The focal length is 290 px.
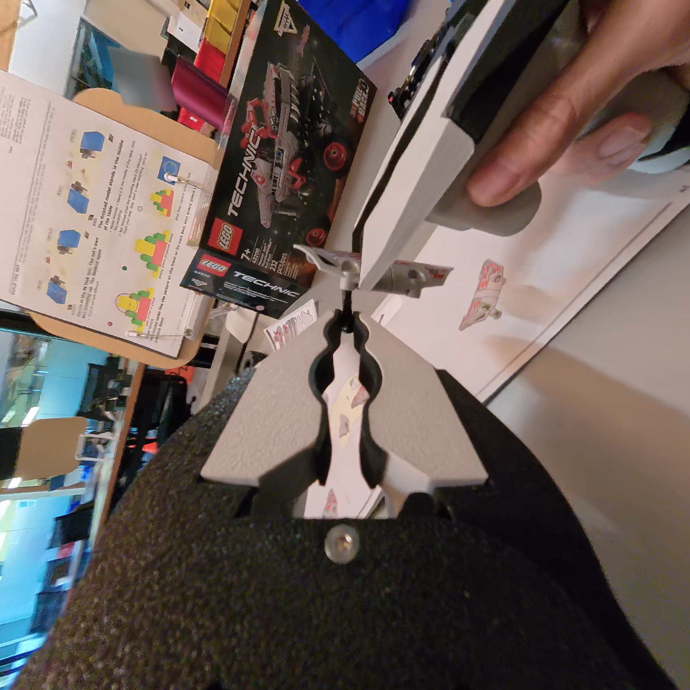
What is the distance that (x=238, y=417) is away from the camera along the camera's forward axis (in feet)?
0.259

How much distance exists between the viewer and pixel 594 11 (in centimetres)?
9.0

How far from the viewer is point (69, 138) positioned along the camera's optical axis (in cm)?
37.8

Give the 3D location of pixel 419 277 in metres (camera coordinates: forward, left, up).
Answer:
(0.136, -0.035, 0.032)

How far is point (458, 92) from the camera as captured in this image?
0.276 feet

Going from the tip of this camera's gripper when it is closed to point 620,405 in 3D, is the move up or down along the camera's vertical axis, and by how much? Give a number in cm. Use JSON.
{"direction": "down", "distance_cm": 4.3}

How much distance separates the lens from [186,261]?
1.386 feet

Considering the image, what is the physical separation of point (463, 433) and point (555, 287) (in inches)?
5.42

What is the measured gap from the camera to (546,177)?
0.593ft

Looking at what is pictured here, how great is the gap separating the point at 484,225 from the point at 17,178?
22.92 inches

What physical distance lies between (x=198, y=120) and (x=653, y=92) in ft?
6.574

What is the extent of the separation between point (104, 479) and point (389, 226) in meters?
2.415

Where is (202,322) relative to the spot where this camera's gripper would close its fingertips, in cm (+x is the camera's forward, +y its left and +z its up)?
(28.9, 21.8, 2.0)

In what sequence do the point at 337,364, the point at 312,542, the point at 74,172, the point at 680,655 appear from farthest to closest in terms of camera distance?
the point at 74,172 > the point at 337,364 > the point at 680,655 > the point at 312,542

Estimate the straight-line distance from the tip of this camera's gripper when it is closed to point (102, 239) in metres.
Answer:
0.444

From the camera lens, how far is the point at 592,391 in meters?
0.144

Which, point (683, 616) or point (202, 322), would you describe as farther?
point (202, 322)

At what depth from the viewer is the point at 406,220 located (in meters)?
0.107

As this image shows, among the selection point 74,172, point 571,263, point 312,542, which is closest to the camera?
point 312,542

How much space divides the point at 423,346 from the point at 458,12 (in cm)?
17.4

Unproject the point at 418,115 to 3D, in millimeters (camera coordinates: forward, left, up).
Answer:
(127, -32, 100)

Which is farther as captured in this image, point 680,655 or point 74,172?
point 74,172

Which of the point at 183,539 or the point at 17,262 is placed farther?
the point at 17,262

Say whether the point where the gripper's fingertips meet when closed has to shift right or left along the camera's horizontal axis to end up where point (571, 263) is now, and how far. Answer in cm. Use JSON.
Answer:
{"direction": "right", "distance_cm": 12.6}

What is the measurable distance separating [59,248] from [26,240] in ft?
0.134

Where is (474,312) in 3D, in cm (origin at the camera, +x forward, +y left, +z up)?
(19.9, -8.9, 2.2)

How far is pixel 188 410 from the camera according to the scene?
2.301 m
